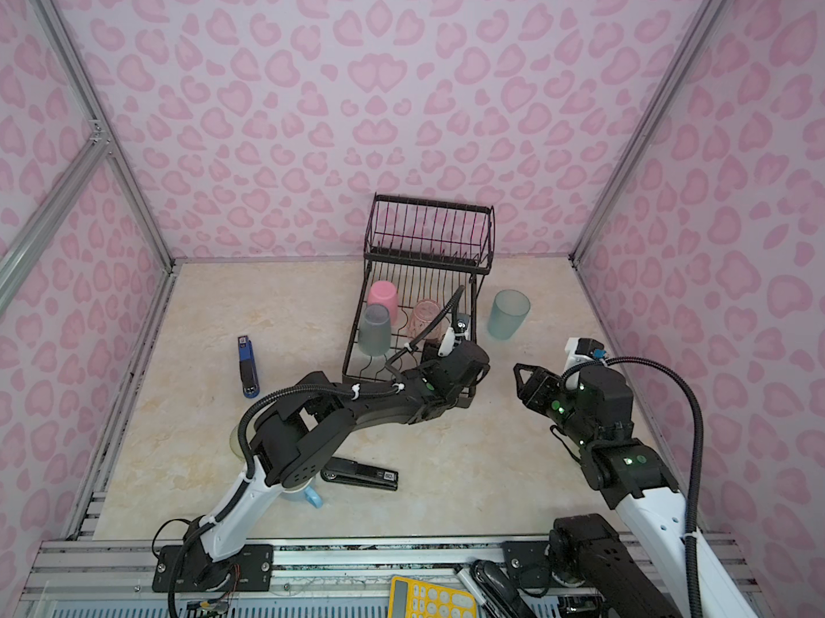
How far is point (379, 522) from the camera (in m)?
0.80
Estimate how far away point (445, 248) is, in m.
1.23
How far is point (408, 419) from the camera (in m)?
0.68
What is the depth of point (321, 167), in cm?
104.3
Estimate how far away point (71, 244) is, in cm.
86.8
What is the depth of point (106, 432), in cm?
95.8
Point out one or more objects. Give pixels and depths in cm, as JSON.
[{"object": "opaque pink plastic cup", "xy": [384, 292], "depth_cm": 99.0}, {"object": "yellow calculator", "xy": [404, 592], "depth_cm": 71.1}, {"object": "black stapler", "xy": [334, 468], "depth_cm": 80.6}, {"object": "black tool front rail", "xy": [499, 592], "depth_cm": 67.8}]
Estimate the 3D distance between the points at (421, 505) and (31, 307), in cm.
80.1
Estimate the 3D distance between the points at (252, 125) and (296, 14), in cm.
24.6
